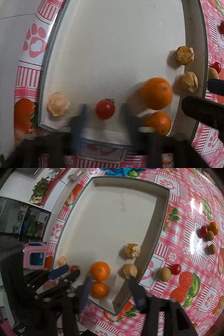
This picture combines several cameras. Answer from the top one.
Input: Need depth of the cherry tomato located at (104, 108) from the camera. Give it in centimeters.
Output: 12.2 centimeters
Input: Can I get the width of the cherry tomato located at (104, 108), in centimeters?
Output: 2.3 centimeters
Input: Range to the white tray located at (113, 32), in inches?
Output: 6.2 inches
